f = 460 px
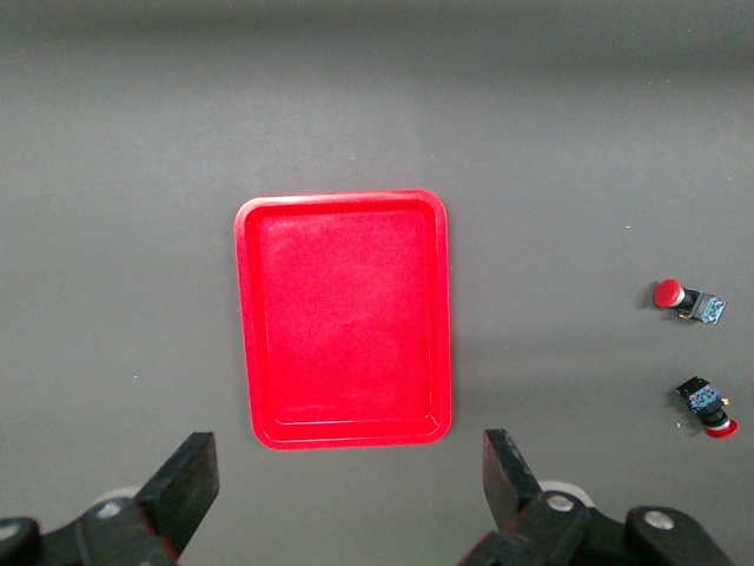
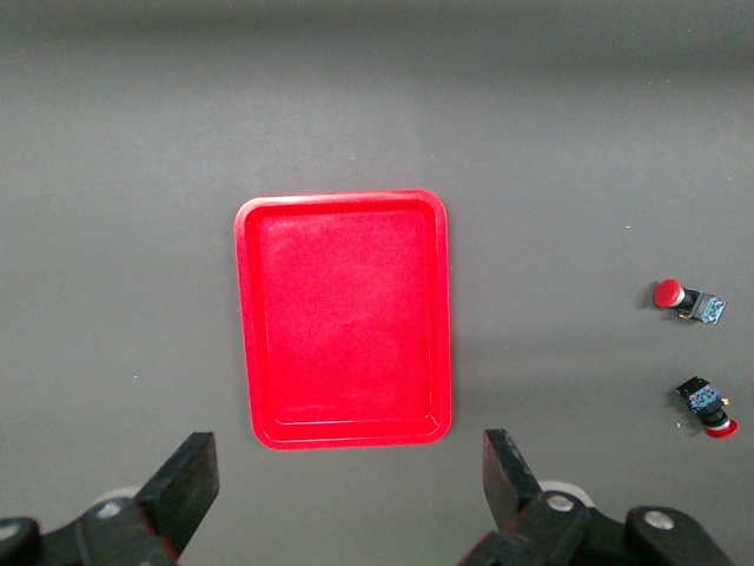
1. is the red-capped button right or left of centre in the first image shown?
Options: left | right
right
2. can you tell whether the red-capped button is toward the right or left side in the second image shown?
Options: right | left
right
